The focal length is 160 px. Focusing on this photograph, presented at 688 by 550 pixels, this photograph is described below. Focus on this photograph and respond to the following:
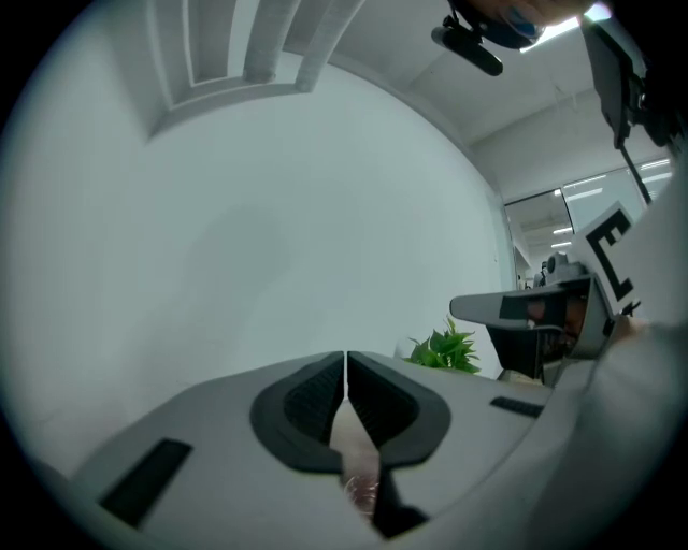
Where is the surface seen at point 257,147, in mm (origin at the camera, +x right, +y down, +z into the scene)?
(-269, -388, 386)

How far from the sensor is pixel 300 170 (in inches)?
17.49

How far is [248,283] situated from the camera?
36.1cm

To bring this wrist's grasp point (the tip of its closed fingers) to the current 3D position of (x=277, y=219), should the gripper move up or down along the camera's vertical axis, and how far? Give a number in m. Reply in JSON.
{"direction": "up", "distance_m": 0.199}

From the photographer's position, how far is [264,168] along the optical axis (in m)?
0.395

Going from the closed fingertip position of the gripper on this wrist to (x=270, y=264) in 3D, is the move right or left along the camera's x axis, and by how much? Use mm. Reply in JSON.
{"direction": "left", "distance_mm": 198}

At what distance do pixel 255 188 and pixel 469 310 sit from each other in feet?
1.701

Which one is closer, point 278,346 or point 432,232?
point 278,346

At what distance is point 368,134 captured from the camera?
60.1 centimetres

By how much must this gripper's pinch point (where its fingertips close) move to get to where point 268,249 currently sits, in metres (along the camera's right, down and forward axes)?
(-0.205, -0.115, 0.279)

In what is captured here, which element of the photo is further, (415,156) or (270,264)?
(415,156)

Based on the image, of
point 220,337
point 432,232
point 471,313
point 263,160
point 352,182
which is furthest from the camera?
point 432,232

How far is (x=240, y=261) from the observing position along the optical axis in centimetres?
35.5

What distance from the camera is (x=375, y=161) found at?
59.6cm

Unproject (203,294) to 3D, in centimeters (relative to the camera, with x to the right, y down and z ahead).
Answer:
(-33.3, 5.0, 30.8)

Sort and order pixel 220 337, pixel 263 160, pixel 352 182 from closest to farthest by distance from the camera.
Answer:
1. pixel 220 337
2. pixel 263 160
3. pixel 352 182

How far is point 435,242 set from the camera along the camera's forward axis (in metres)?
0.725

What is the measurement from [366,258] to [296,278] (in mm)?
233

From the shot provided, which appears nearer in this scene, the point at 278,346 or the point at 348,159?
the point at 278,346

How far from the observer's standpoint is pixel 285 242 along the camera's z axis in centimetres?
41.1

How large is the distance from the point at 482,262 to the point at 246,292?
146.0cm

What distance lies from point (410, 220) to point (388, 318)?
418 mm

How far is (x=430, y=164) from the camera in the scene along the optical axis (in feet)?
2.691

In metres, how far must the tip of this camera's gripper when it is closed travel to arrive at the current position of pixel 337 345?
0.376

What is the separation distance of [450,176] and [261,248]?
129.1 centimetres

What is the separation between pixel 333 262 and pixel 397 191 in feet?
1.442

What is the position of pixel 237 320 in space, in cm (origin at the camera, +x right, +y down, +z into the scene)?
(-26.0, 11.3, 33.9)
